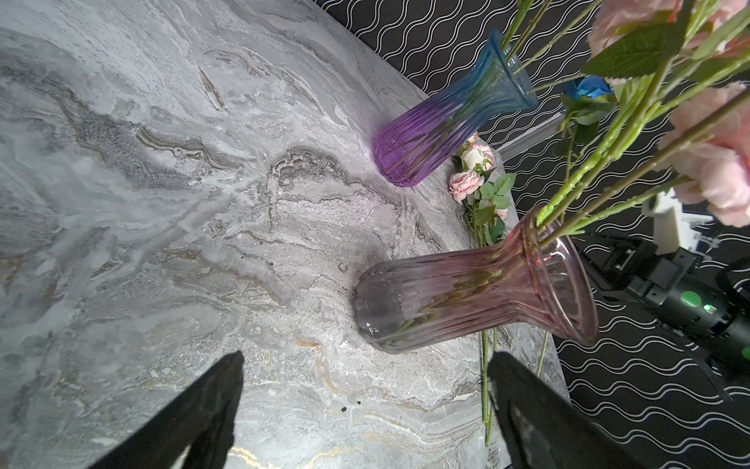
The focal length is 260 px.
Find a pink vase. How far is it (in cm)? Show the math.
Position in the image: (425, 300)
Edges: (356, 286), (586, 276)
Apparent size = √((586 - 356)² + (286 - 276)²) = 230 px
Physical size ≈ 22.0 cm
Distance from the camera = focal length · physical size / apparent size = 260 · 22.0 / 230 = 24.9 cm
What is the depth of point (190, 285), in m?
0.223
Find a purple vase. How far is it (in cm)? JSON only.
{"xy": [425, 135], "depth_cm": 39.0}
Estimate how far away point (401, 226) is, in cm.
42.7
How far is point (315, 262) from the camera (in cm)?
30.6
